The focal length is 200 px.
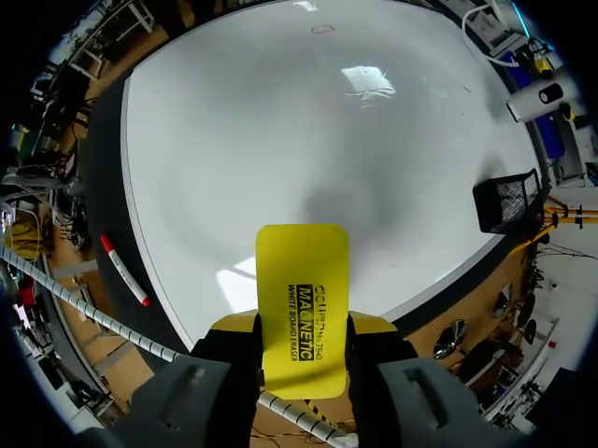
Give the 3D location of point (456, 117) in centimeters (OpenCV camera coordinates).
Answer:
(23.5, -17.2, 19.7)

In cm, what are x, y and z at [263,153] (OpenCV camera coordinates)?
(-4.3, -8.0, 19.7)

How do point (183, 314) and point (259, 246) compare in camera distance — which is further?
point (183, 314)

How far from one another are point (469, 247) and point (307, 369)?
0.888ft

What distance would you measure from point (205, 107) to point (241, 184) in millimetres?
122

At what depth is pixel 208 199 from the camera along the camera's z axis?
198 mm

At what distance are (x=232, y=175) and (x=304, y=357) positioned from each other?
0.18m

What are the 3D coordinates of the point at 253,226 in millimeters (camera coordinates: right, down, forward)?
(-52, -2, 200)

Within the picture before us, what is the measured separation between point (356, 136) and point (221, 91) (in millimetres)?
180

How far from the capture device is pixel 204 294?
202 mm

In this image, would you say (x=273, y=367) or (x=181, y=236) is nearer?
(x=273, y=367)

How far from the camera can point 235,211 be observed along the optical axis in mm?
199

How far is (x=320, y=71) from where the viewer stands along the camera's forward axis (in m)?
0.19

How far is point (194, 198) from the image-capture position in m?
0.20

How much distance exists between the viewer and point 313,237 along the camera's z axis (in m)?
0.09

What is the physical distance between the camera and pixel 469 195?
0.668 feet

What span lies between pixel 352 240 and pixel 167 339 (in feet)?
0.98

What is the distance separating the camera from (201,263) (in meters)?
0.20

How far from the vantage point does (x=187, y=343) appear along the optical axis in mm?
206

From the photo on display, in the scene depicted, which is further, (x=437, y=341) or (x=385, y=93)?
(x=437, y=341)

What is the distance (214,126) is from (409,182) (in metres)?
0.24

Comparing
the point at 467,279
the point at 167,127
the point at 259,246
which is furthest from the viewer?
the point at 467,279

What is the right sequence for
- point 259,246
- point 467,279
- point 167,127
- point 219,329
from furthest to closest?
point 467,279
point 167,127
point 259,246
point 219,329
